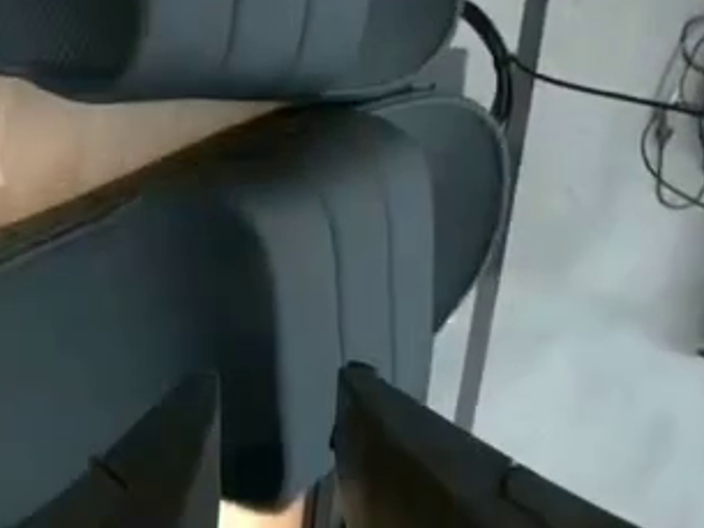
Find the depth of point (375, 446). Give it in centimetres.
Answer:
8.7 cm
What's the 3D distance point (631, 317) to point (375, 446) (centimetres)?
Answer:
223.3 cm
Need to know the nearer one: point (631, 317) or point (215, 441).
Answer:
point (215, 441)
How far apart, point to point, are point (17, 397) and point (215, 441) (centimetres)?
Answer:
11.0 cm
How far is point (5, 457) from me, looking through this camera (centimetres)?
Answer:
17.3 cm
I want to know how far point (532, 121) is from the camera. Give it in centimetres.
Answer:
171.8 cm
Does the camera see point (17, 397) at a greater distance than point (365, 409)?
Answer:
yes
